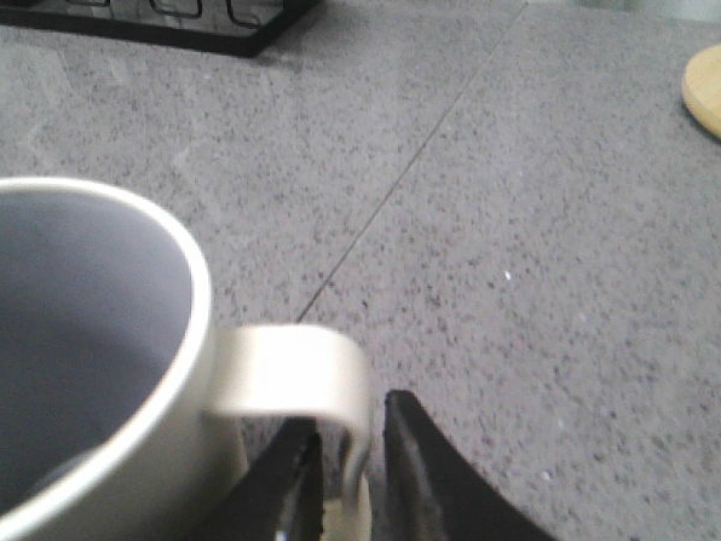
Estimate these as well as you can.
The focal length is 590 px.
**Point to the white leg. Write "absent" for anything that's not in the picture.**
absent

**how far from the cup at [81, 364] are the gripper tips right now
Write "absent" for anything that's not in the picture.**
7.4 centimeters in a straight line.

